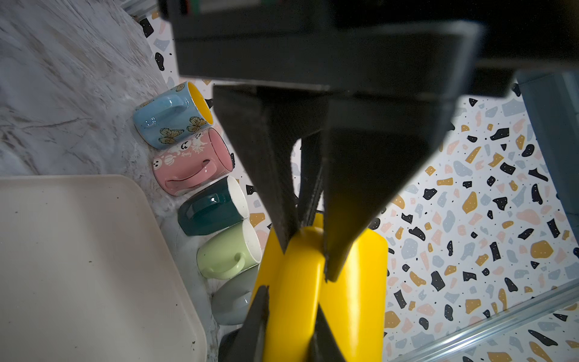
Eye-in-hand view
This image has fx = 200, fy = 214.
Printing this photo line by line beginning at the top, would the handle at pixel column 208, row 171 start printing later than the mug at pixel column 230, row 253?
no
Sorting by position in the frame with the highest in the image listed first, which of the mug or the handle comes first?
the handle
